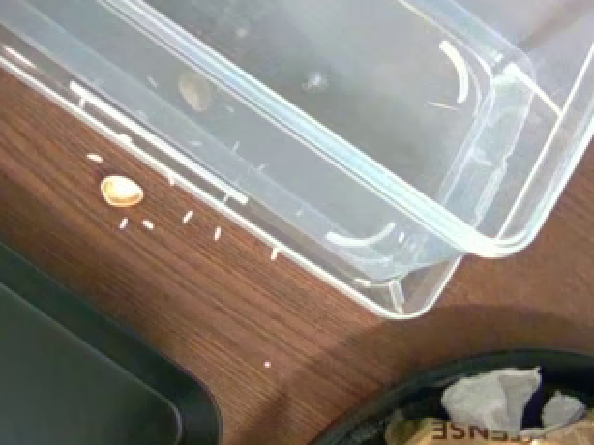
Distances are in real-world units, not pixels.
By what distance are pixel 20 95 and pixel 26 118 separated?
0.01m

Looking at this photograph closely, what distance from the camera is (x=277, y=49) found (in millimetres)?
359

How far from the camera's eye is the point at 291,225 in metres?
0.33

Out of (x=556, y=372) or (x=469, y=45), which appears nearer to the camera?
(x=556, y=372)

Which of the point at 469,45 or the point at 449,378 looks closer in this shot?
the point at 449,378

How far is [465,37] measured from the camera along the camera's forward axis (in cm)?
39.9

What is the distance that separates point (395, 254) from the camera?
0.33 meters

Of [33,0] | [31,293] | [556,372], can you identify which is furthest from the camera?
[556,372]

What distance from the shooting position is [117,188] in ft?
0.99

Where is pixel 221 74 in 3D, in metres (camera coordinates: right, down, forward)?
(-0.027, -0.052, 0.226)

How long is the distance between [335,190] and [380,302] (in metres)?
0.06

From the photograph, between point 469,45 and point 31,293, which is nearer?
point 31,293

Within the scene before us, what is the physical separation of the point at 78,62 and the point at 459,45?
0.735 feet

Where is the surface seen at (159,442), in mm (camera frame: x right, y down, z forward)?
(-62, 100, 273)

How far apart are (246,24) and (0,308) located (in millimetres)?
202

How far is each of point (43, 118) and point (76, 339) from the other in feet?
0.36

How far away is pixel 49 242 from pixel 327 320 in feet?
0.47

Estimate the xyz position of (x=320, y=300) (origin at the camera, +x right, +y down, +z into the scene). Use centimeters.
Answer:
(1.1, 4.0, 32.2)

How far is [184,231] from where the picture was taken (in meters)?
0.31

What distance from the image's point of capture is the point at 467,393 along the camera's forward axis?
316 millimetres

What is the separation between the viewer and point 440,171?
14.46 inches

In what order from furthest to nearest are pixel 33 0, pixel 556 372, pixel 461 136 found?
pixel 461 136 → pixel 556 372 → pixel 33 0

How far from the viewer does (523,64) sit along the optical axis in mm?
395
